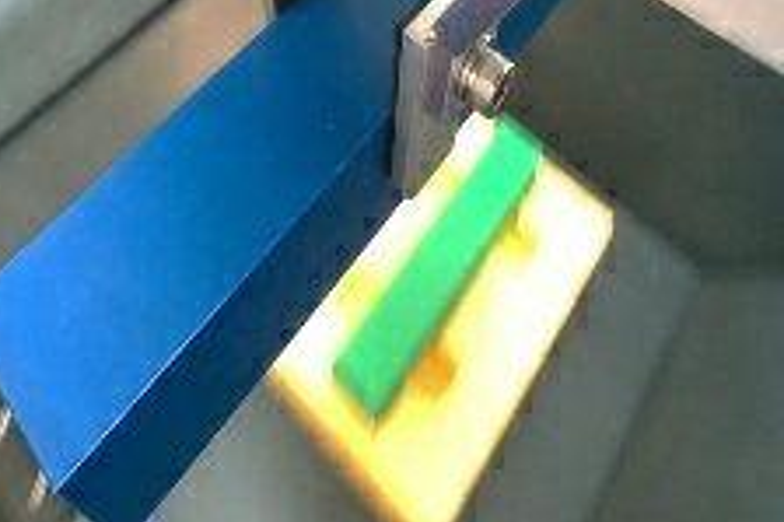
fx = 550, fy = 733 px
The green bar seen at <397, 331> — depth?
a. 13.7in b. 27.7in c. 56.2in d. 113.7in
a
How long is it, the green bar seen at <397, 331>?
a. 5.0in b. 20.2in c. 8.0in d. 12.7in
c
